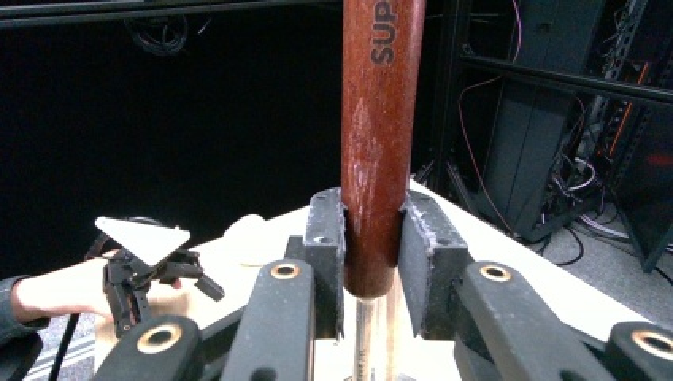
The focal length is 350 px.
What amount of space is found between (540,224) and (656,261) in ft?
1.238

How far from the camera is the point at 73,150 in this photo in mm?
909

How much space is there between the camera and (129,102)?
36.42 inches

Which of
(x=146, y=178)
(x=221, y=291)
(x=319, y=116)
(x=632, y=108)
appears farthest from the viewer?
(x=632, y=108)

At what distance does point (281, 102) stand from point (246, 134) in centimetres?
15.7

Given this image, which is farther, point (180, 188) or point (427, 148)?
point (427, 148)

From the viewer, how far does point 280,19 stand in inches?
40.53

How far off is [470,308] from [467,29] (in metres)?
1.444

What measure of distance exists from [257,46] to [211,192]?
493mm

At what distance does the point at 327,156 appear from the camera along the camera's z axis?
52.91 inches

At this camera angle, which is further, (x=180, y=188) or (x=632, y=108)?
(x=632, y=108)

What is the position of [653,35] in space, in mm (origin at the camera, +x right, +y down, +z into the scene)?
(1296, -632, 1406)

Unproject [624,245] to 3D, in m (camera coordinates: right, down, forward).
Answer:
(1.284, 0.245, 1.522)

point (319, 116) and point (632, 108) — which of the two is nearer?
point (319, 116)

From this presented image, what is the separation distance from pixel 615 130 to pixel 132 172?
191.5 cm

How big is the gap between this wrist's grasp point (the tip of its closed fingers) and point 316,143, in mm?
1196

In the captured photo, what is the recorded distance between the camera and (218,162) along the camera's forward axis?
1.127 metres

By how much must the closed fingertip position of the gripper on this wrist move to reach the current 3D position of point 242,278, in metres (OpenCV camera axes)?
(-0.150, 0.126, 0.406)

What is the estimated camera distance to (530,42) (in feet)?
3.849

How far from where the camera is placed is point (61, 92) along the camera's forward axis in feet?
2.765

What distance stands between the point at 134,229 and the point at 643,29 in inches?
74.59

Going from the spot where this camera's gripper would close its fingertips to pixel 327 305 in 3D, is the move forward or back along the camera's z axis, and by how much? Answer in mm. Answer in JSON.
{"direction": "back", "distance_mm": 35}

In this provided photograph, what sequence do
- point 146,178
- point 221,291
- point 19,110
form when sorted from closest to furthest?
point 221,291, point 19,110, point 146,178

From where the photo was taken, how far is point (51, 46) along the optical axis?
2.612ft

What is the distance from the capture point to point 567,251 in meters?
1.502

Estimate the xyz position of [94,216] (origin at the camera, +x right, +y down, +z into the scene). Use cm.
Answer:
(-71.0, 7.8, 100.7)

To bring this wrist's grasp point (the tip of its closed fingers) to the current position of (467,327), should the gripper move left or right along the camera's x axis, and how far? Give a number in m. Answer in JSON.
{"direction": "right", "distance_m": 0.018}
